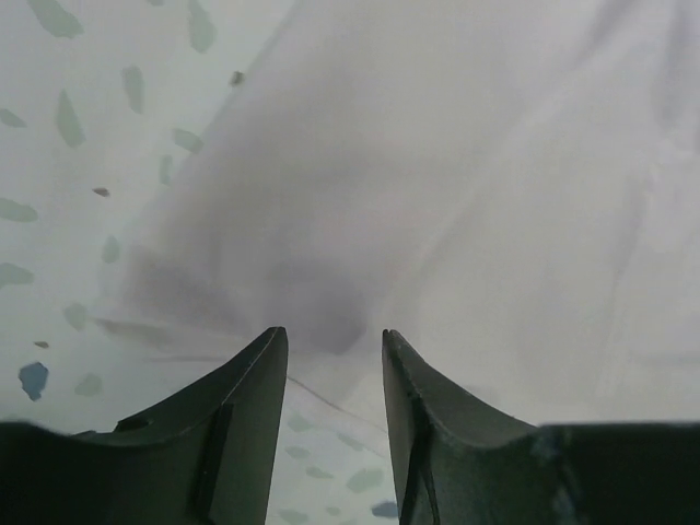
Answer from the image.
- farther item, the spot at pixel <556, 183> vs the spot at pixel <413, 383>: the spot at pixel <556, 183>
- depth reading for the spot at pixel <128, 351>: 7.1 inches
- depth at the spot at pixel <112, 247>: 6.4 inches
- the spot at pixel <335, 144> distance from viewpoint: 6.2 inches
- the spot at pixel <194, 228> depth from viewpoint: 6.4 inches
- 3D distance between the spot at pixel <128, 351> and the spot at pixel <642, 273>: 9.0 inches
